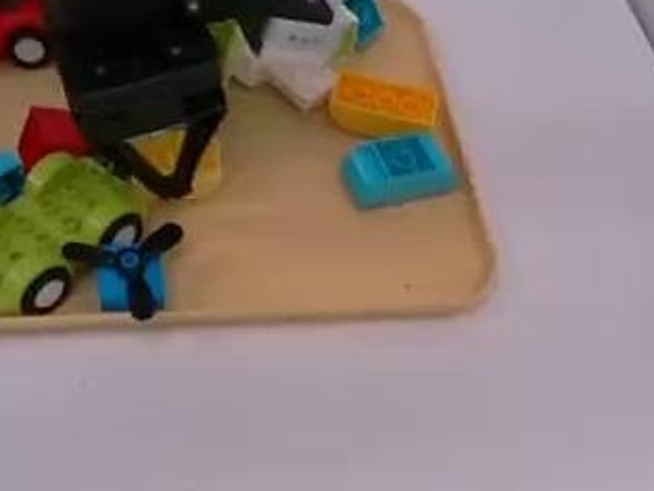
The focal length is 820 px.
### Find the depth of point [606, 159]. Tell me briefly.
The range from the camera to point [606, 159] is 0.537 m.

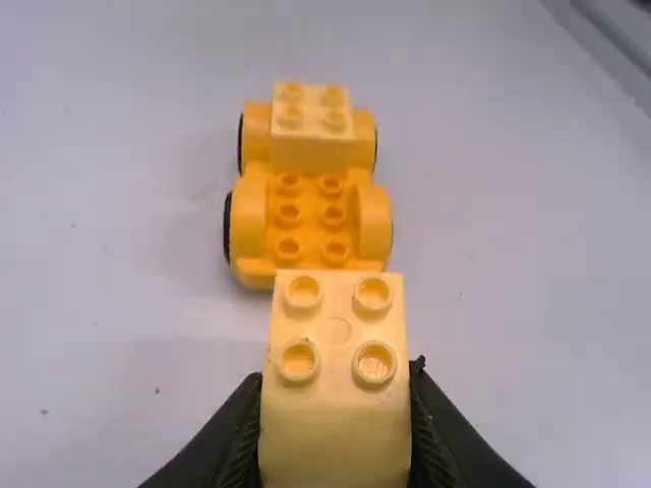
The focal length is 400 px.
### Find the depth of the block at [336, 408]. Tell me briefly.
The range from the camera to the block at [336, 408] is 0.082 m.

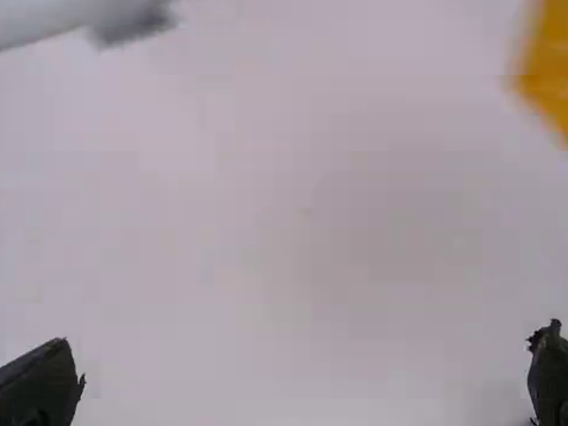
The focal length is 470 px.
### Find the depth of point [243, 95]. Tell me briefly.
The range from the camera to point [243, 95] is 0.334 m.

